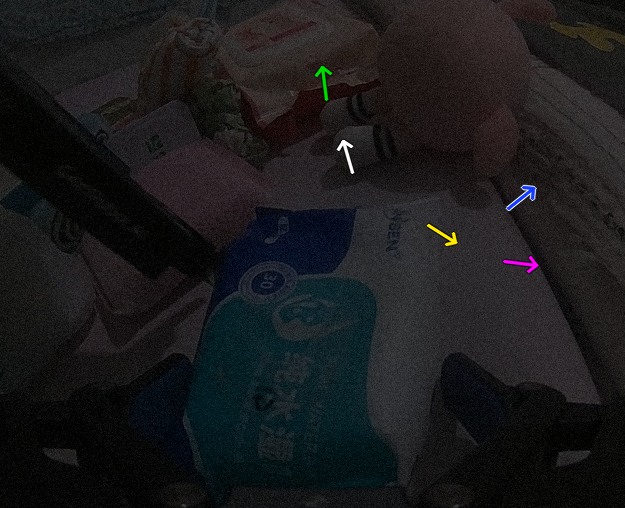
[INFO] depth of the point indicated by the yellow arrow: 222 mm
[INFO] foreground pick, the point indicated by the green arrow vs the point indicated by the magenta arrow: the point indicated by the magenta arrow
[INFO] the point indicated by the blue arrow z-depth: 232 mm
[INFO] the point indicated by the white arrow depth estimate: 261 mm
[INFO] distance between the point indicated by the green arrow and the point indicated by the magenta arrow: 198 mm
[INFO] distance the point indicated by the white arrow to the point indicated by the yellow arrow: 89 mm
